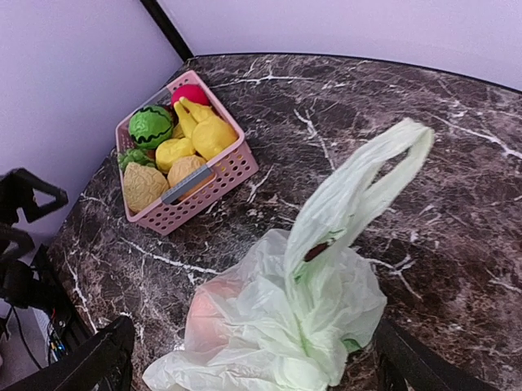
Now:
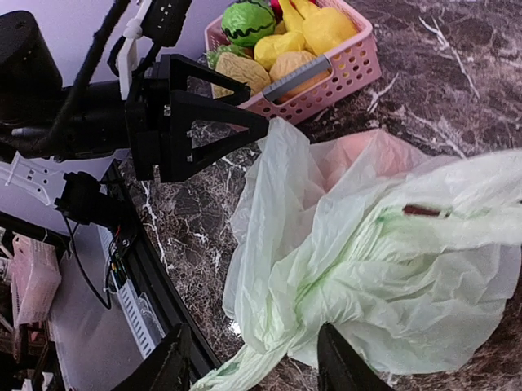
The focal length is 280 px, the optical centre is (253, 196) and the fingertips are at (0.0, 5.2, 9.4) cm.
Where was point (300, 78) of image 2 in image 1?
[189, 184]
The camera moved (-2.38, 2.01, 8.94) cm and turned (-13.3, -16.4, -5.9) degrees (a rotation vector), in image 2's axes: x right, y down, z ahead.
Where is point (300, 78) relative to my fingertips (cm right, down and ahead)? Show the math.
Same point in image 1: (189, 184)
Lens distortion: too large to triangulate
Depth by eye ≈ 27.5 cm
Right of the camera ≈ 5.0 cm
Down from the camera ≈ -12.4 cm
Offset = (right, down, depth) - fingertips = (5.0, -12.4, 27.5) - (0.0, 5.2, 9.4) = (5.0, -17.6, 18.1) cm
Would closing now pinch that exact spot? no
